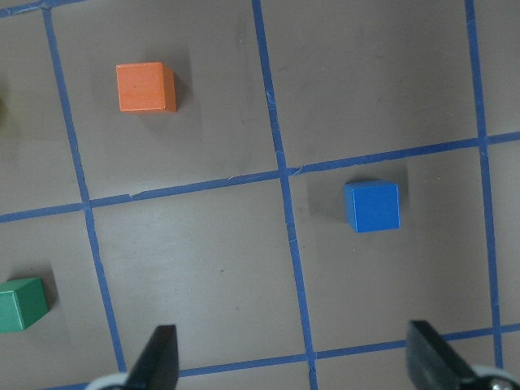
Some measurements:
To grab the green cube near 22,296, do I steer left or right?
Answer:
Looks like left.
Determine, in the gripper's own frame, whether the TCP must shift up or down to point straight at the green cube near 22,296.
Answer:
You'd move down.
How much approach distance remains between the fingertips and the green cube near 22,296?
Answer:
Approx. 27.3 centimetres.
